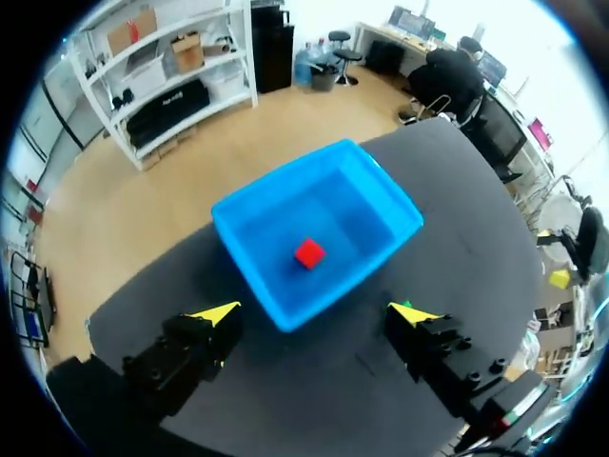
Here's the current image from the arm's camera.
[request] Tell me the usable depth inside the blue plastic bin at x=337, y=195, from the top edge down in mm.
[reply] 71 millimeters
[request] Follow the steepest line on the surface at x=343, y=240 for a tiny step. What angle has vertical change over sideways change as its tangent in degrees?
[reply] 0 degrees
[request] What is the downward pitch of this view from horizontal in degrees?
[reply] 68 degrees
